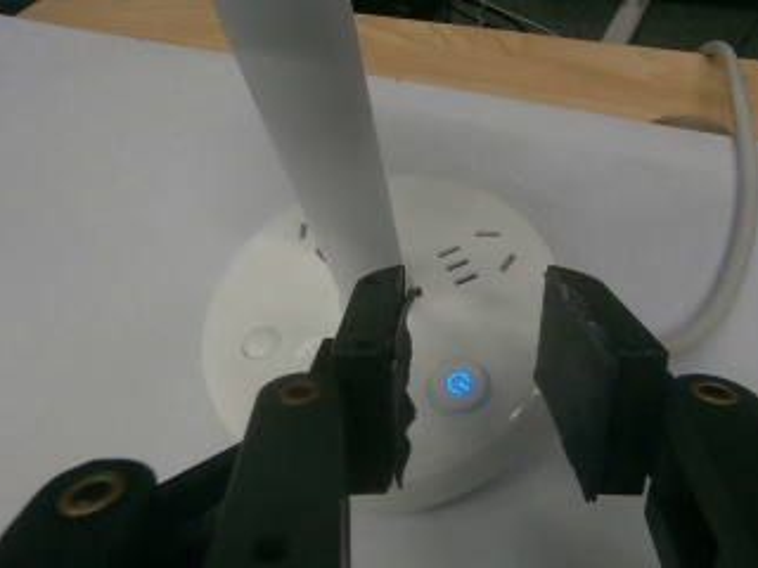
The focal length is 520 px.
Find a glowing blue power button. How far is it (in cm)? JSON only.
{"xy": [458, 384], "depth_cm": 14.1}
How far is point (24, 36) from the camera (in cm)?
36.8
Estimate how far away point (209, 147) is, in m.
0.27
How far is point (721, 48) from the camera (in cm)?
27.4
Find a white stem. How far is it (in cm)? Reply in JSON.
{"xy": [309, 131], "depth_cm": 10.3}
